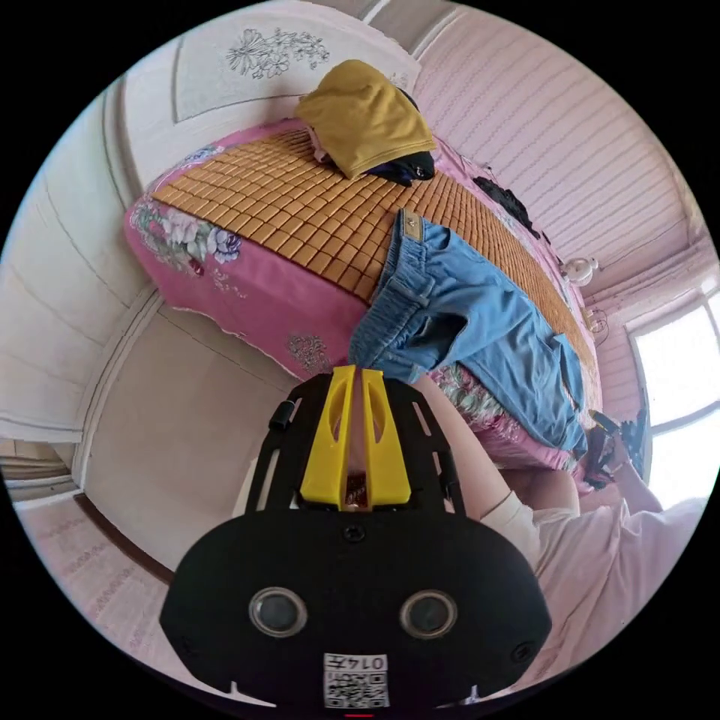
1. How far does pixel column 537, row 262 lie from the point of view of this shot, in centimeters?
101.3 centimeters.
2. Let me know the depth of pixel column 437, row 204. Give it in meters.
0.602 meters.
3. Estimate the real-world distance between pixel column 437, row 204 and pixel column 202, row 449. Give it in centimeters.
134.4 centimeters.
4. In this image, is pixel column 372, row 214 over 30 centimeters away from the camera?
Yes.
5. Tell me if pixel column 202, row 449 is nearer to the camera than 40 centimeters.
No.
